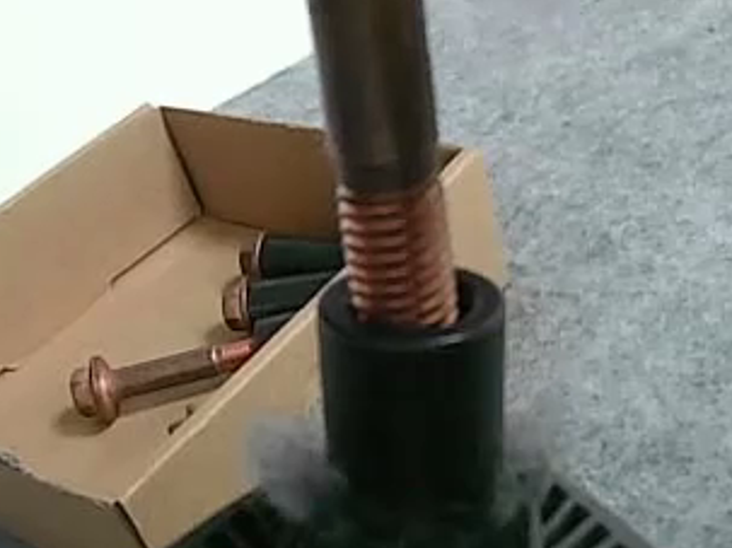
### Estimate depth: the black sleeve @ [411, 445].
approximately 0.107 meters

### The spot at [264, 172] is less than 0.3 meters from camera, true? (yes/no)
no

